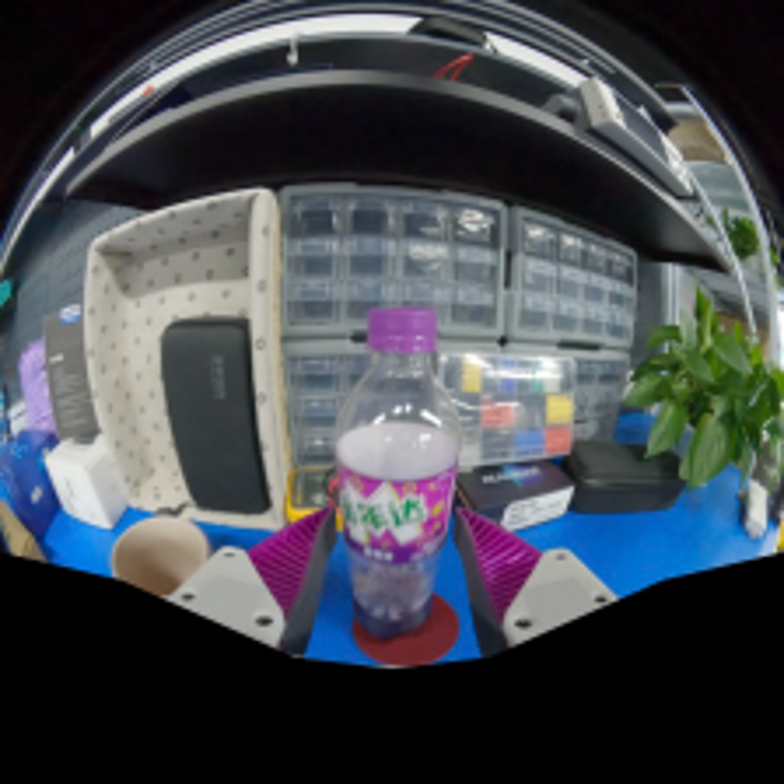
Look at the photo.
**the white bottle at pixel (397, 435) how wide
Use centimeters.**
Approximately 5 cm

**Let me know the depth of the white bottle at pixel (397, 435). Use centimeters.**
Approximately 12 cm

